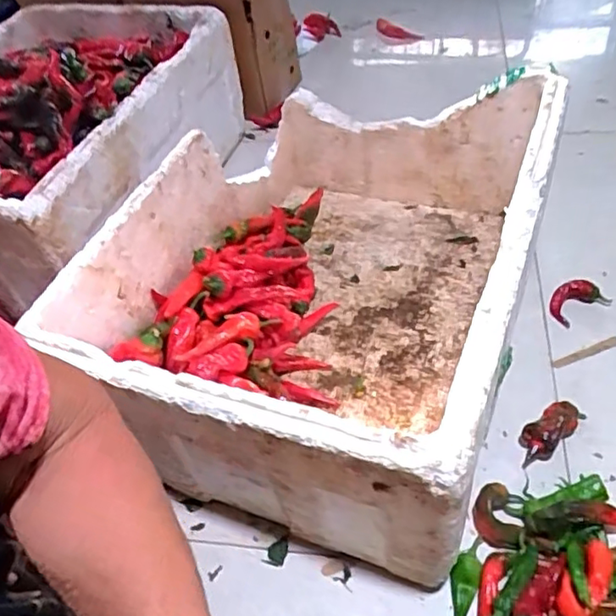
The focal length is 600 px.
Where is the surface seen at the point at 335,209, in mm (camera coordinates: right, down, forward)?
(45, -162, 987)

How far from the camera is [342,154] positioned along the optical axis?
0.993 meters

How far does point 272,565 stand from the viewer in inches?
25.19

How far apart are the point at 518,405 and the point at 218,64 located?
756mm

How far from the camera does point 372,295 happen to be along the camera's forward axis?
2.795 feet

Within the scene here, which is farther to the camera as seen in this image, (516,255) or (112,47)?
(112,47)

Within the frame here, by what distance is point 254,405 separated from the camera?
482 mm

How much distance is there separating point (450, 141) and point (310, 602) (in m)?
0.664

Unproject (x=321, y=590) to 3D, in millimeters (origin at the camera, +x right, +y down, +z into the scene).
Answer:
(14, 291, 618)

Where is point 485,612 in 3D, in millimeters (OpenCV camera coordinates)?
(168, 288, 568)

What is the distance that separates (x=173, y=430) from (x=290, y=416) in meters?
0.143

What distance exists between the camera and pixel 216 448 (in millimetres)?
559

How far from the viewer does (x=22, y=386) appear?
298mm

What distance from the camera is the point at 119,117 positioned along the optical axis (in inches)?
33.52

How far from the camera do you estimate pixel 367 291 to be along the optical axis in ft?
2.808

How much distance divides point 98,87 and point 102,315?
42.0 cm

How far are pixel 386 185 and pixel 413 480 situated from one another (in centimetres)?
67.9

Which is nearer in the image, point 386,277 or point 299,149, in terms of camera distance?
point 386,277

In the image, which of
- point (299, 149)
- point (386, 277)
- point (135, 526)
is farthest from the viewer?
point (299, 149)

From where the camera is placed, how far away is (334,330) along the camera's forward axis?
0.816 metres

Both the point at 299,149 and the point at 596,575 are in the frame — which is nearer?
the point at 596,575

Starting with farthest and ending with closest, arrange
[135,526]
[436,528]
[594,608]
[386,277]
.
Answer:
[386,277] > [594,608] > [436,528] > [135,526]

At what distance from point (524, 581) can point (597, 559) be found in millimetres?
71
